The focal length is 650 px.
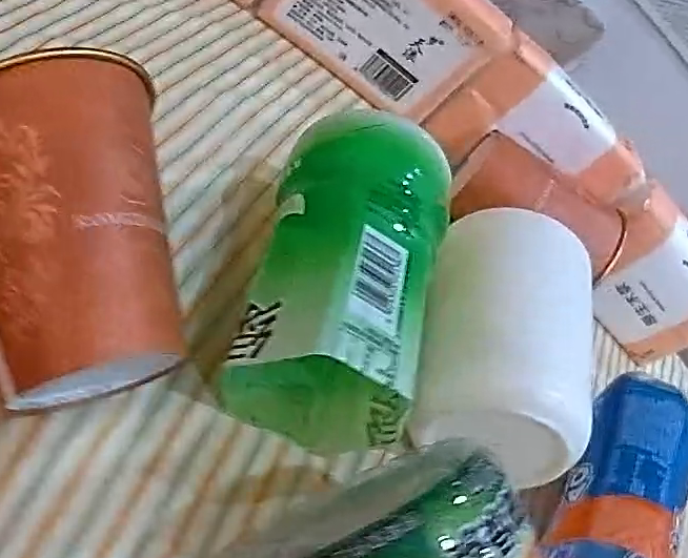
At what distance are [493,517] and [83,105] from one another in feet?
0.47

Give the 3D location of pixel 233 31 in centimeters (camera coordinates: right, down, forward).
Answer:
(-5.7, -13.7, 33.2)

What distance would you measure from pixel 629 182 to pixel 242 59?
0.730 ft

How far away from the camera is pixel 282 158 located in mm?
299

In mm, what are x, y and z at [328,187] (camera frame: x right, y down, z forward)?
(-5, -32, 223)

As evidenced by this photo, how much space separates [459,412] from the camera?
21.9 centimetres

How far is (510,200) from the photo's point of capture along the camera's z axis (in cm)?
31.5

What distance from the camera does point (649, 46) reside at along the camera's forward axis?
1.49 meters

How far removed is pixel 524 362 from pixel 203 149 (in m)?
0.16

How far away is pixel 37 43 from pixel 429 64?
0.20 meters

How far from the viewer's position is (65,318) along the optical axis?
0.462 feet

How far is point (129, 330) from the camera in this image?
148 millimetres

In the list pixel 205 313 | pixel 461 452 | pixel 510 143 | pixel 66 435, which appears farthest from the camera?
pixel 510 143

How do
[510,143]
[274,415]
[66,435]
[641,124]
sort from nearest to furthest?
[66,435], [274,415], [510,143], [641,124]

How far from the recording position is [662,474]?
25.4 centimetres

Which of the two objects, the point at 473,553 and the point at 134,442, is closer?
the point at 473,553

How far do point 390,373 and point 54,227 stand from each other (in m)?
0.10

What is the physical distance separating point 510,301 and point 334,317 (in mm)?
83

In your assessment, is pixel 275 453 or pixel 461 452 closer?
pixel 461 452

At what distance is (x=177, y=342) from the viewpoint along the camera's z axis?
0.16m

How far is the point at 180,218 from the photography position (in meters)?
0.24

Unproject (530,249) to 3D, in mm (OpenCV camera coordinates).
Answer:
(74, -14, 253)

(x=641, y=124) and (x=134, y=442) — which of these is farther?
(x=641, y=124)
